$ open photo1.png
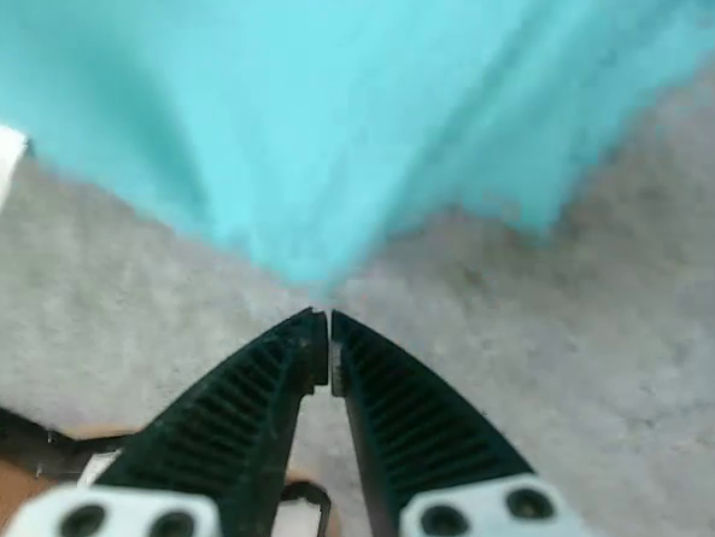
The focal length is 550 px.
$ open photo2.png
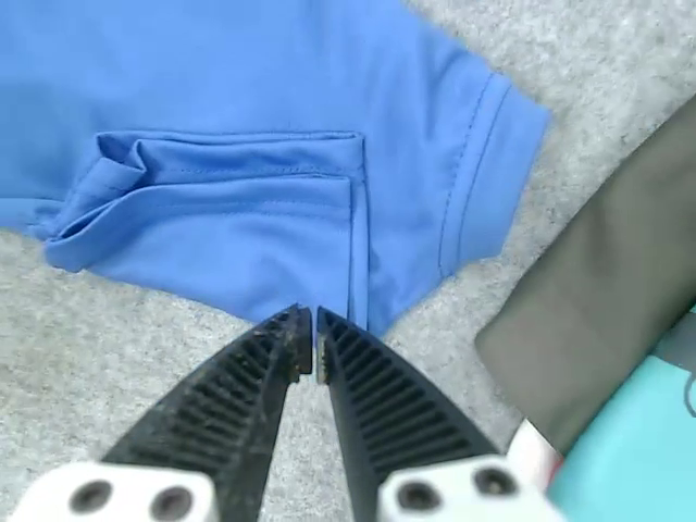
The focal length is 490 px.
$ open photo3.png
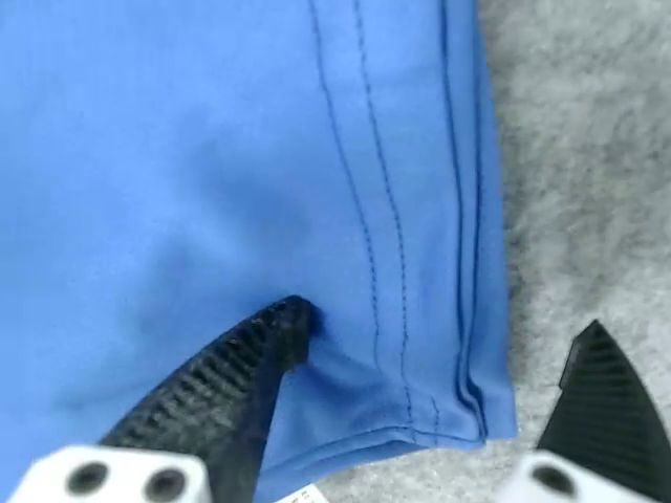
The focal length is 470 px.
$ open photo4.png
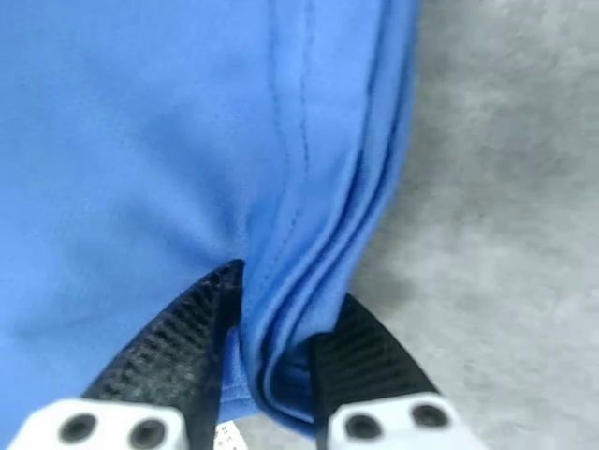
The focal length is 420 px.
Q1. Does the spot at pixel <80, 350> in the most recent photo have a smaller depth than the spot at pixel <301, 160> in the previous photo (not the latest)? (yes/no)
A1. no

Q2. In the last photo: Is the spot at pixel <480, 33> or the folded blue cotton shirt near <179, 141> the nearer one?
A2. the spot at pixel <480, 33>

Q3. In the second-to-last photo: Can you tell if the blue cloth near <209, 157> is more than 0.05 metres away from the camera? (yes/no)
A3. yes

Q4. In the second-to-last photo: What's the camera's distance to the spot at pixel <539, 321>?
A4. 0.117 metres

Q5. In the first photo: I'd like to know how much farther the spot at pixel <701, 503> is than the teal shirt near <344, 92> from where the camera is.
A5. 0.082 metres

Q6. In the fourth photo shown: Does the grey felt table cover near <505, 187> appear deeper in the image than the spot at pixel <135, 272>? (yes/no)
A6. no

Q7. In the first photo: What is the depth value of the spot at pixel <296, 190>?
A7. 0.125 metres

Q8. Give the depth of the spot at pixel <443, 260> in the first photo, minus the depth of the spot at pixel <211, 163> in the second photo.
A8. -0.049 metres

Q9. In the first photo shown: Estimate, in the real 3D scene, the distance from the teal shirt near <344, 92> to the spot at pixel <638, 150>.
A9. 0.059 metres

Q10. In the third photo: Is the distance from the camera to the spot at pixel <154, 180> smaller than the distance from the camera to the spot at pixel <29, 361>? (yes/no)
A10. yes

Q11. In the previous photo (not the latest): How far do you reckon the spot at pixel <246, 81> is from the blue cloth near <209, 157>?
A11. 0.019 metres

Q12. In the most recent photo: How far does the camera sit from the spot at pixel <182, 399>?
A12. 0.082 metres

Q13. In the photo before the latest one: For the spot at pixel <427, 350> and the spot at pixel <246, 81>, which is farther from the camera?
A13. the spot at pixel <427, 350>

